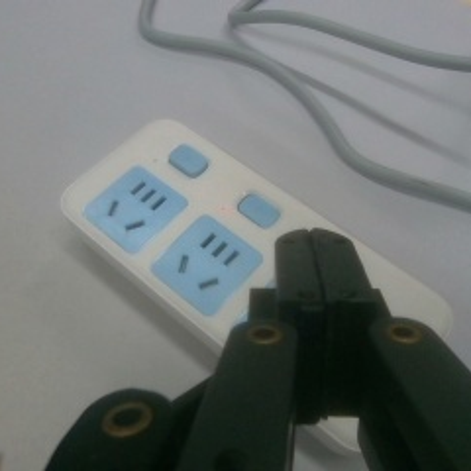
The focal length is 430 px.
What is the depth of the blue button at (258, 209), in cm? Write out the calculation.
True size ≈ 1.8 cm
Opposite edges: (244, 198), (275, 222)
Apparent size = sqrt((275 - 244)^2 + (222 - 198)^2) = 39 px
Depth = focal length * true size / apparent size = 430 * 1.8 / 39 = 19.8 cm
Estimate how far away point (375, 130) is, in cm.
25.1
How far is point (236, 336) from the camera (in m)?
0.072
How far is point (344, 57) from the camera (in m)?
0.281
